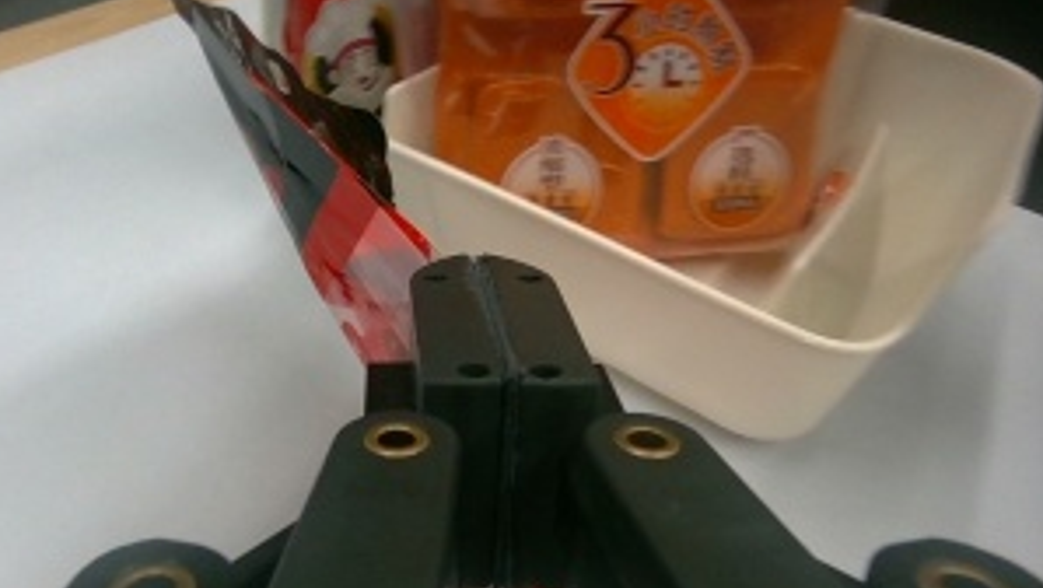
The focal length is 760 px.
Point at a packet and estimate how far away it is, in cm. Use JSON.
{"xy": [635, 50], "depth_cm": 24.2}
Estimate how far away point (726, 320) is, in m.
0.207
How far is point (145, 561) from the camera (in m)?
0.064
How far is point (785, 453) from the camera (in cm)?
24.1
